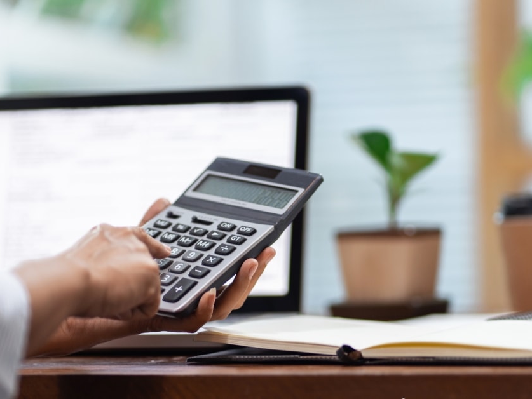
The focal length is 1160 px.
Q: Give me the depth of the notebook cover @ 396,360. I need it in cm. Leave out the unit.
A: 73.7
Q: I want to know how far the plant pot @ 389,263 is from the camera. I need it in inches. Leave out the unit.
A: 44.1
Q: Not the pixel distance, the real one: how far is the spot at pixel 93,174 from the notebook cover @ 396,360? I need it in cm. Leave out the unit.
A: 43.5
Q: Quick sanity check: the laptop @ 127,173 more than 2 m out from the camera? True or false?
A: false
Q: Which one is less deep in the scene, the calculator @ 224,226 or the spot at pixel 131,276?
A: spot at pixel 131,276
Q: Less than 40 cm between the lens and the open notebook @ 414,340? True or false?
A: false
